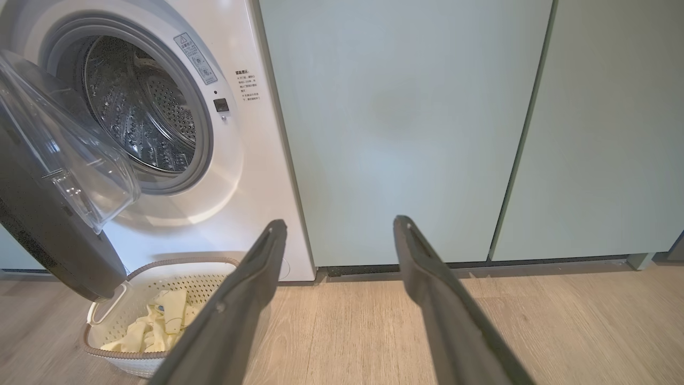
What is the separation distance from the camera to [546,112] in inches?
17.00

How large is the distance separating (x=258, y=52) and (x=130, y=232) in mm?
553

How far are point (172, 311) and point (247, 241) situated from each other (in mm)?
219

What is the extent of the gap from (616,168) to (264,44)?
683 millimetres

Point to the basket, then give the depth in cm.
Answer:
(107, 315), 53.4 cm

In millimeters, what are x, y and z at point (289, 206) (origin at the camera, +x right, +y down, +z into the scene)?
(-104, 30, 558)

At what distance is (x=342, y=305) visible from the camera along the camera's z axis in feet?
2.137

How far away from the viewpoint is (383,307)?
0.638m

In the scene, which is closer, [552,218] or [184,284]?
[552,218]

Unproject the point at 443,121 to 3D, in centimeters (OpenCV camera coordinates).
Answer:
(18.0, -12.2, 44.8)

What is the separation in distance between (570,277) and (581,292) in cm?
4.6

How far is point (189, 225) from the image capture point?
60.9cm

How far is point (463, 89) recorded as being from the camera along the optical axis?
0.420 metres

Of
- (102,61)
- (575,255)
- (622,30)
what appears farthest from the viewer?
(575,255)

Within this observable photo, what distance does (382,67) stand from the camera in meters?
0.408

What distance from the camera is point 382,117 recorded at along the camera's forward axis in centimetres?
44.9

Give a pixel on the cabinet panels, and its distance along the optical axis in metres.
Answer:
[406, 117], 0.448 metres

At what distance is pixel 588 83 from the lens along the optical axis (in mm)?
402

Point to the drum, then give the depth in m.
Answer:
(139, 107), 0.518 m

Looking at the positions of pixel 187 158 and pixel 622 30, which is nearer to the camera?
pixel 622 30

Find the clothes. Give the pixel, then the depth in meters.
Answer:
(160, 321), 0.571 meters
